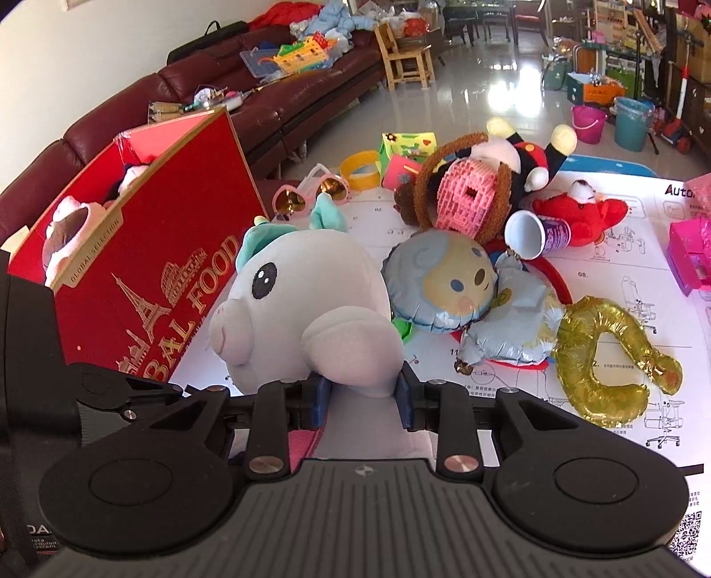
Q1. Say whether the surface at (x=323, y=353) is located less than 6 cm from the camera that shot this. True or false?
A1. false

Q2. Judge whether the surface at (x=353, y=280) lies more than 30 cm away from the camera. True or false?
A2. false

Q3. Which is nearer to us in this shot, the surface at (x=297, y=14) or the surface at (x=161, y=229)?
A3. the surface at (x=161, y=229)

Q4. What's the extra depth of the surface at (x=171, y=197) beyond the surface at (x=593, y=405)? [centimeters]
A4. ~11.5 cm

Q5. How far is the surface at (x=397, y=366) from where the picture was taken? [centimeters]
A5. ~11.9 cm

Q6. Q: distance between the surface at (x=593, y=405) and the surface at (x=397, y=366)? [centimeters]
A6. ~20.2 cm

